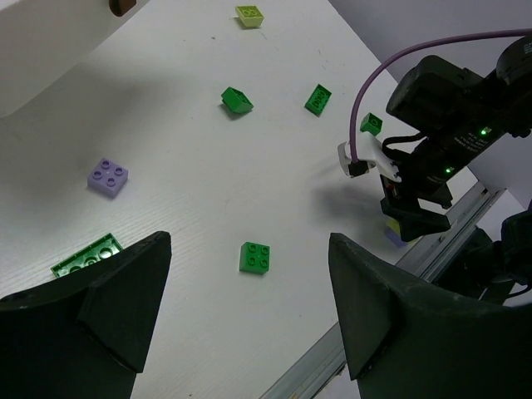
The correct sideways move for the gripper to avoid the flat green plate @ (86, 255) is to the right.
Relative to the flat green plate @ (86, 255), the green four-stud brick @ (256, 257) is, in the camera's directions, 17.2 cm to the right, 1.2 cm down and 6.3 cm forward.
